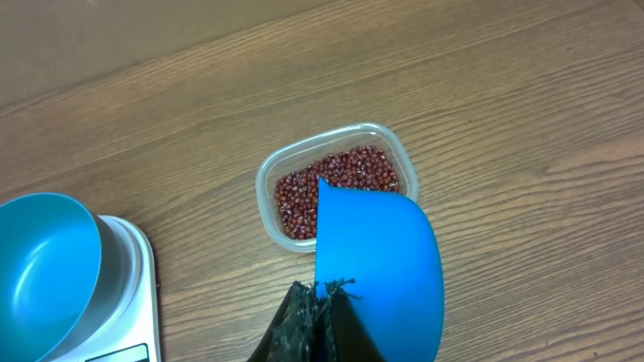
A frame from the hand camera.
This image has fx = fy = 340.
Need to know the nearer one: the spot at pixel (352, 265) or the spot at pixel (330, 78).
the spot at pixel (352, 265)

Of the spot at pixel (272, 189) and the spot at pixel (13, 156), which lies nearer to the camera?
the spot at pixel (272, 189)

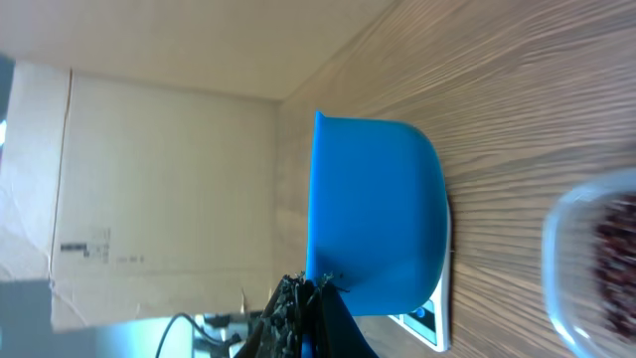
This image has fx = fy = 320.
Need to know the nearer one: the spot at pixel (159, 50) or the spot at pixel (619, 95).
the spot at pixel (619, 95)

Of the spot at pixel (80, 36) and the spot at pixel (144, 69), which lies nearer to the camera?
the spot at pixel (80, 36)

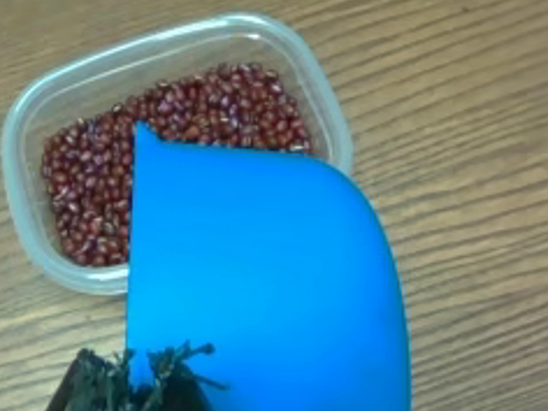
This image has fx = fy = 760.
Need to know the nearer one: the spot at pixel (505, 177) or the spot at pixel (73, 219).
the spot at pixel (73, 219)

